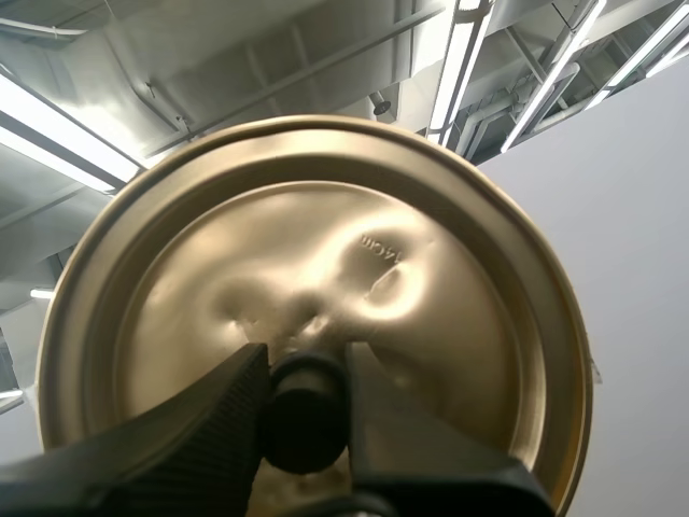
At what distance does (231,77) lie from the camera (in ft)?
6.49

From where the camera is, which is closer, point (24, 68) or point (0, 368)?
point (24, 68)

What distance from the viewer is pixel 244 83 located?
203.5 cm

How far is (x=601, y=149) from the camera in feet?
1.89

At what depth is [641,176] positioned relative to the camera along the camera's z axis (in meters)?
0.55

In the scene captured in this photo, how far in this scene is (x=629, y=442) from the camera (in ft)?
1.54

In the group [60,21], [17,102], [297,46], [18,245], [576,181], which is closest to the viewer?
[576,181]

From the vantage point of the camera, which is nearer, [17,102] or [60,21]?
[17,102]

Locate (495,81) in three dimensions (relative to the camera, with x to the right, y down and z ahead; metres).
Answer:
(1.046, -1.274, 3.025)

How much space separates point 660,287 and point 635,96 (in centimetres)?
27.3

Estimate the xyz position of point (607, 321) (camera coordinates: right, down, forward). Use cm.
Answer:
(31.8, 8.1, 51.5)

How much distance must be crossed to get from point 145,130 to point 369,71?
119.6 centimetres

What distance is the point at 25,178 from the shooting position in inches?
79.84

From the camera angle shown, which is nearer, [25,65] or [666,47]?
[25,65]

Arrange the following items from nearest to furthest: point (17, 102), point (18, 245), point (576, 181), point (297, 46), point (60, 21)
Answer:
point (576, 181)
point (17, 102)
point (60, 21)
point (297, 46)
point (18, 245)

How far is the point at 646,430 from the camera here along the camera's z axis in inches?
18.44

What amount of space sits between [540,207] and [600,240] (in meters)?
0.09

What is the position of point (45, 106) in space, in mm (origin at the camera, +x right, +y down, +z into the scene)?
(-727, -356, 982)

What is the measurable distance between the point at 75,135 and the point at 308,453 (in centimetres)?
126.6

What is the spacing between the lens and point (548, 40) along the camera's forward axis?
9.022ft

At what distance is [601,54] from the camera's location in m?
3.36

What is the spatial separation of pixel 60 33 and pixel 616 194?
192.0 centimetres

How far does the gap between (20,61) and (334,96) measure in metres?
1.38
